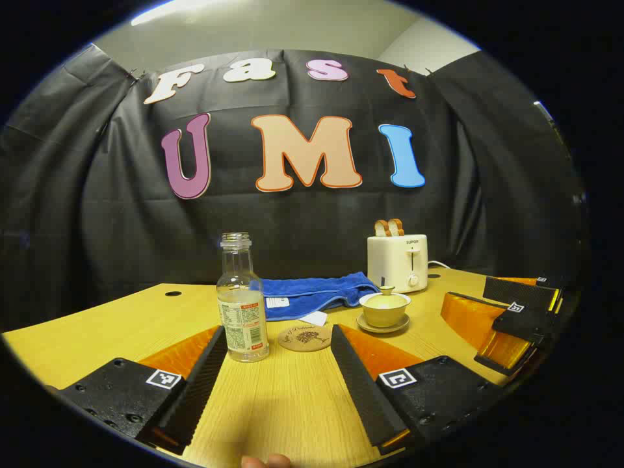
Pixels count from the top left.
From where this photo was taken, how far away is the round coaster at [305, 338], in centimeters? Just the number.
31.2
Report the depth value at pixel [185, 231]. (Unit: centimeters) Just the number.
61.1
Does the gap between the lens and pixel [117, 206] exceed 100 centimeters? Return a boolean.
False
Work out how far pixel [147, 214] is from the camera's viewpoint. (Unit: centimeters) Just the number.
58.3
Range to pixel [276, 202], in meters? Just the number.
0.642
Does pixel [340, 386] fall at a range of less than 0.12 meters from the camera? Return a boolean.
False
